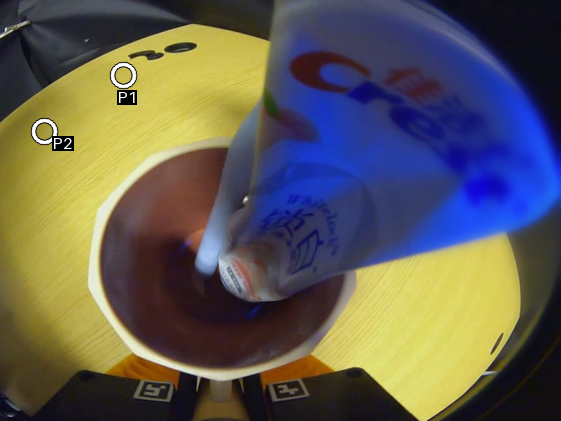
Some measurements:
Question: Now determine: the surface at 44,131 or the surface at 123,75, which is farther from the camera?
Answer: surface at 123,75

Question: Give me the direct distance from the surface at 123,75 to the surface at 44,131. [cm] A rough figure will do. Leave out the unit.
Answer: 16

